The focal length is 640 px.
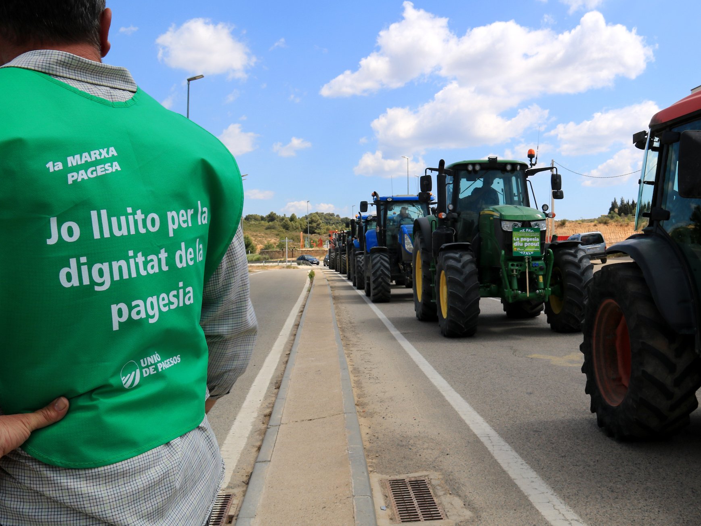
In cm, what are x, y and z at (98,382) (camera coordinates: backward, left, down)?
(-133, 52, 24)

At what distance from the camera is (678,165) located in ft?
12.8

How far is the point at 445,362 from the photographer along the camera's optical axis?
805cm

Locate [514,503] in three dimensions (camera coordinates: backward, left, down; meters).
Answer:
(-3.79, -0.97, 1.42)

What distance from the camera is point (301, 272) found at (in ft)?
143

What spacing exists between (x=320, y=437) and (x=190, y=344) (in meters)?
3.69

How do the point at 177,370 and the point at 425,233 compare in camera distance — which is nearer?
the point at 177,370

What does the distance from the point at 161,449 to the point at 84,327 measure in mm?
327

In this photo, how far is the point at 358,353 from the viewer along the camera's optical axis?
9.07m

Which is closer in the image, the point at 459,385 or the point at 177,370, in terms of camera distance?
the point at 177,370

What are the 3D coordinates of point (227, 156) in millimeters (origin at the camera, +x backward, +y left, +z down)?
(-1665, 316, -274)

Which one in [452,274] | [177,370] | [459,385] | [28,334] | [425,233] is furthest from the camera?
[425,233]

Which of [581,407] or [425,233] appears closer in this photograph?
[581,407]

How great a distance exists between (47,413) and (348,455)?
3.44 m

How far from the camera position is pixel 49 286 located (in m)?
1.28

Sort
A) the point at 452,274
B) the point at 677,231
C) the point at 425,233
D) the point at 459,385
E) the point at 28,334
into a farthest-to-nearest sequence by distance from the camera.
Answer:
the point at 425,233
the point at 452,274
the point at 459,385
the point at 677,231
the point at 28,334

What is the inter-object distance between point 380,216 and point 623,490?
1590 centimetres

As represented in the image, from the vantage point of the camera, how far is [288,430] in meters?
5.28

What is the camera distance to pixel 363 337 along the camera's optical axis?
1054 centimetres

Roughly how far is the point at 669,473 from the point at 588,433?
940 millimetres

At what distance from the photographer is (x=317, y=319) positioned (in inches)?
504

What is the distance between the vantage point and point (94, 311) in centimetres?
133

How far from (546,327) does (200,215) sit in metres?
9.99
